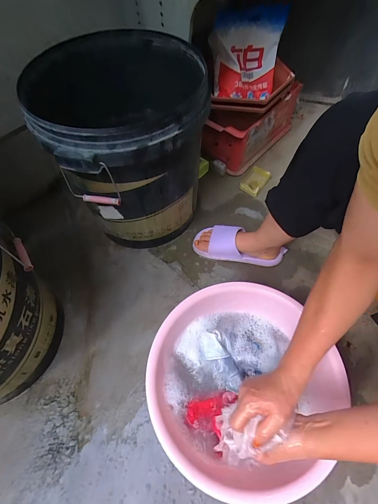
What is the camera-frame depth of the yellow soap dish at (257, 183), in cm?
87.4
